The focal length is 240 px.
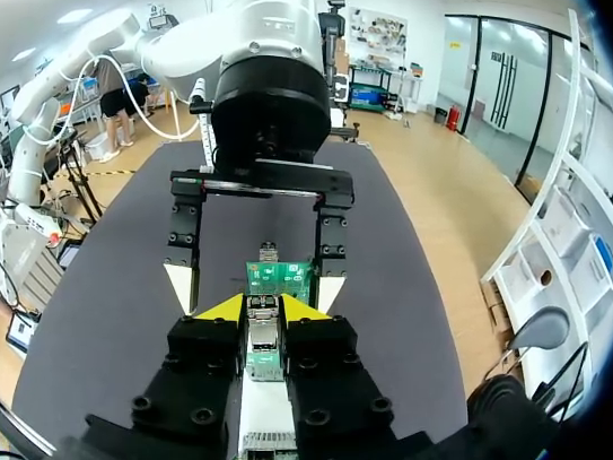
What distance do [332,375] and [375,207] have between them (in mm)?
447

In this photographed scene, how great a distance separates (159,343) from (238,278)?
0.500ft

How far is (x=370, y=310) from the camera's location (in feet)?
1.048

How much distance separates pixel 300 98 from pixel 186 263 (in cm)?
12.6

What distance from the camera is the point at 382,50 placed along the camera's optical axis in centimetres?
309.6

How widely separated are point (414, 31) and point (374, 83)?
1409mm

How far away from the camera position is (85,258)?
312 mm

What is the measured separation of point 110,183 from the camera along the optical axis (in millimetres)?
1706

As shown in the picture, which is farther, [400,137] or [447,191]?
[400,137]

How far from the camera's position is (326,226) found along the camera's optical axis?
16.8 cm

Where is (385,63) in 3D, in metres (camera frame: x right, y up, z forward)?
(1.506, 2.819, 3.266)

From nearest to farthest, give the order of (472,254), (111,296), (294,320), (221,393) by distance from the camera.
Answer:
(221,393), (294,320), (111,296), (472,254)

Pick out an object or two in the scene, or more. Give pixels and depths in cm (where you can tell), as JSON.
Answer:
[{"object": "stand", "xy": [263, 416]}, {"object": "module", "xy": [261, 336], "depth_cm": 12.2}]

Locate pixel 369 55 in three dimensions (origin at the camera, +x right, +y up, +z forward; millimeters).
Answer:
(1205, 2894, 3174)

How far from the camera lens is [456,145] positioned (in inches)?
111.83

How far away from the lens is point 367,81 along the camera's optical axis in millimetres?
3420

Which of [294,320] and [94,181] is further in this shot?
[94,181]

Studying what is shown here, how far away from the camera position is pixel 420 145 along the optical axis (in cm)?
261.6
